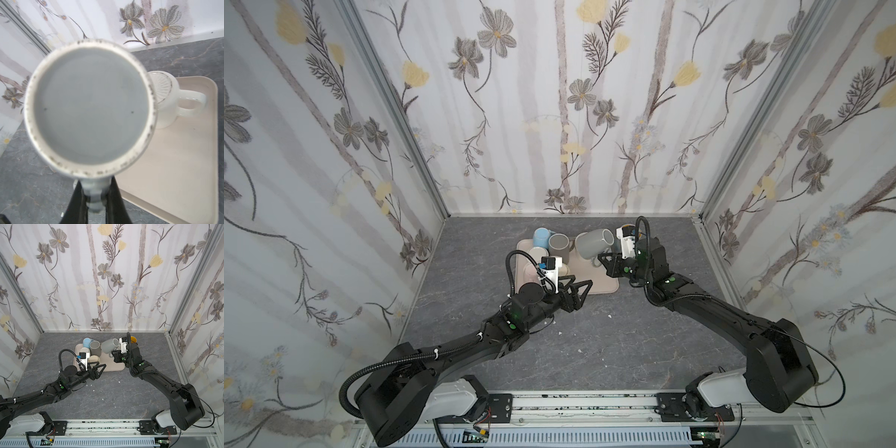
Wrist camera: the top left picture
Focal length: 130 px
(1) Camera-wise, pixel (6, 77) or pixel (172, 102), which is closer?
Solution: Pixel (172, 102) is nearer.
(2) Which one is more distant from the lens: pixel (7, 143) or pixel (114, 12)?
Solution: My answer is pixel (7, 143).
(3) Tell me the distance from the viewpoint to pixel (132, 209). No need to be exact.
Solution: Estimated at 25 centimetres.
(4) What's the distance from my viewpoint to pixel (194, 53)? No need to be exact.
Solution: 35 centimetres or so.
(5) Could you estimate how far pixel (55, 188) is from the camera? No need to be exact.
Solution: I'd estimate 34 centimetres.
(6) What's the straight distance from pixel (114, 12) over to pixel (194, 53)? No need to be exact.
Solution: 27 centimetres
